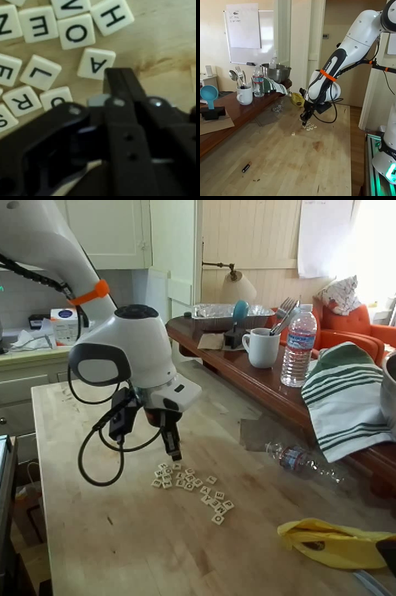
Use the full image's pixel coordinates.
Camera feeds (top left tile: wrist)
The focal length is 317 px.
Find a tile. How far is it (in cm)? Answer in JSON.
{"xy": [96, 64], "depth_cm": 18.5}
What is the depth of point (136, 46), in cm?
18.3
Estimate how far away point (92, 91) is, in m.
0.198
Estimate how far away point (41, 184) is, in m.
0.105
